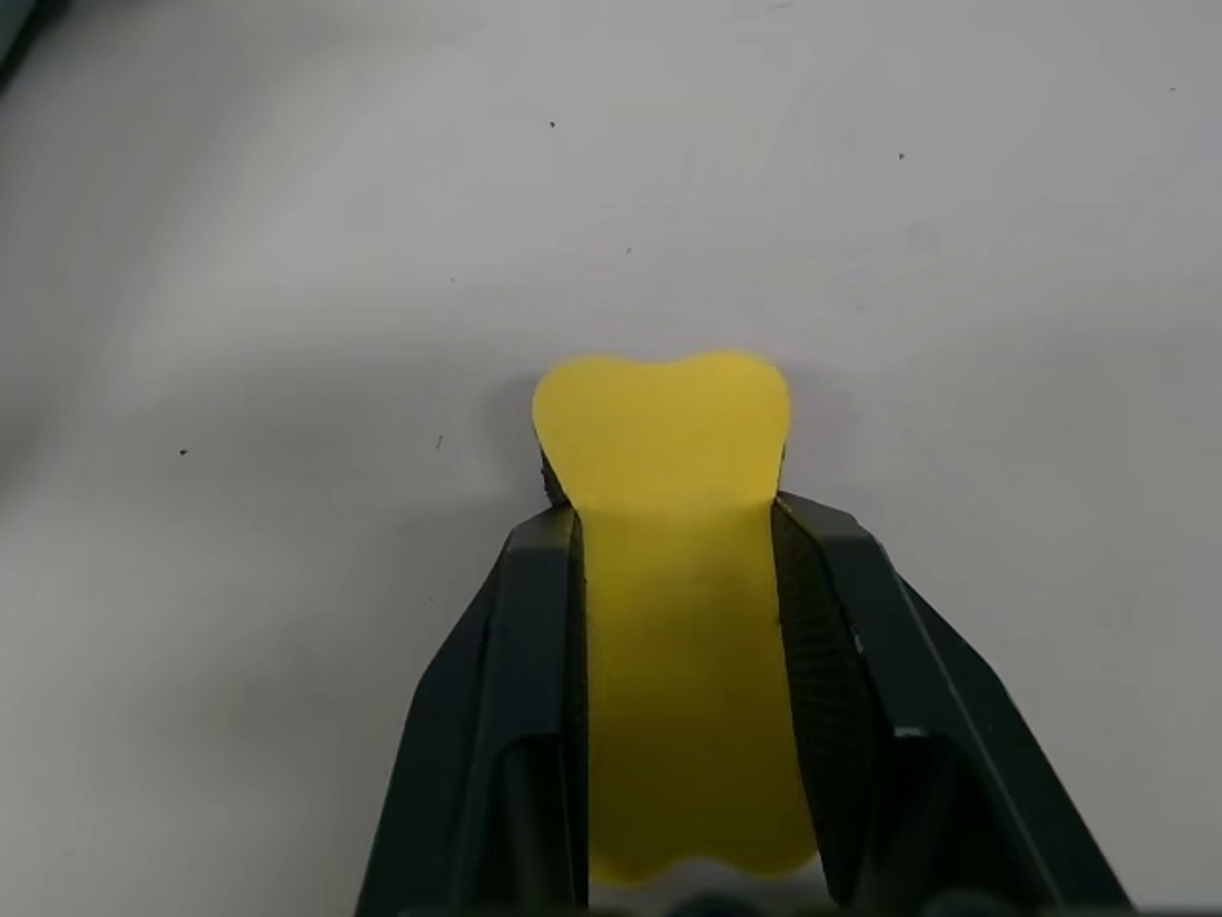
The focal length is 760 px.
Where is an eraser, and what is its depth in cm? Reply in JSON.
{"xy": [673, 572], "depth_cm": 9.2}
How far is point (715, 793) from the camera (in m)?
0.08
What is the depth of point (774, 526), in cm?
9.4
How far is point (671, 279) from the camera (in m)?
0.13
